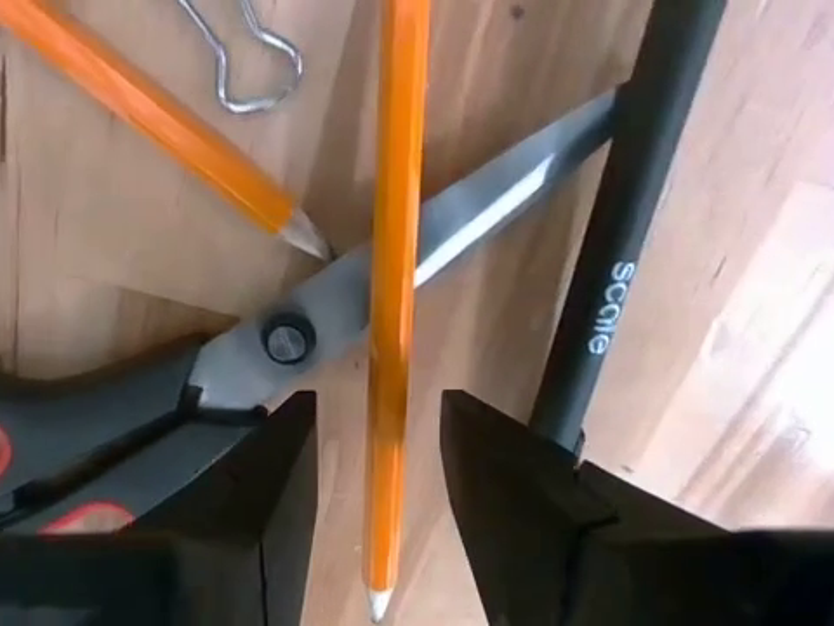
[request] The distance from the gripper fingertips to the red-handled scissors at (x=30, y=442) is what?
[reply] My estimate: 75 mm.
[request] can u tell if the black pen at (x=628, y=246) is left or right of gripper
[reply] Pretty sure it's right.
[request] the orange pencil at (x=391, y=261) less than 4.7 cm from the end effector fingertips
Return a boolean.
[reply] true
